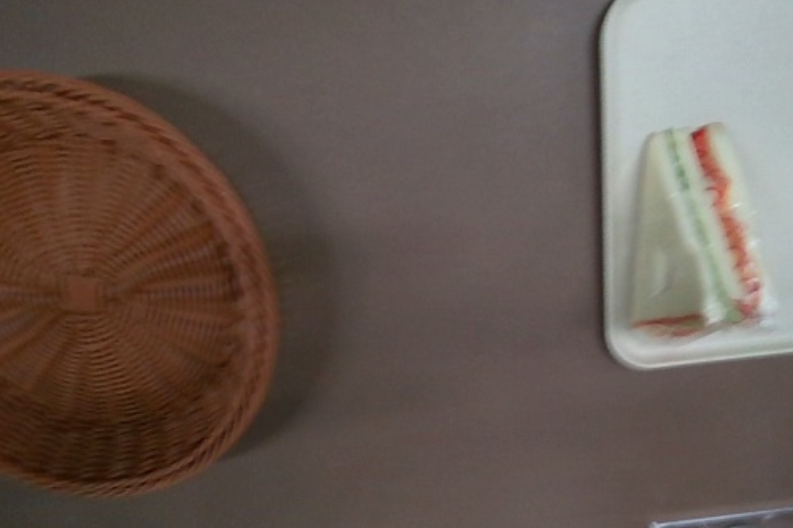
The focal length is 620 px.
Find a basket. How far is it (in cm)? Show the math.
Position in the image: (91, 322)
Opposite edges: (91, 84), (91, 493)
Size in the image = 493 - 84 = 409 px
Real size: about 28.4 cm
Depth = focal length * real size / size in the image = 620 * 28.4 / 409 = 43.1 cm
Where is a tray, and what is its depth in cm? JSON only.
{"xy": [785, 53], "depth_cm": 40.5}
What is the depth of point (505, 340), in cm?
47.5
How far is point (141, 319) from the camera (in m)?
0.454
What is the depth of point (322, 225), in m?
0.445
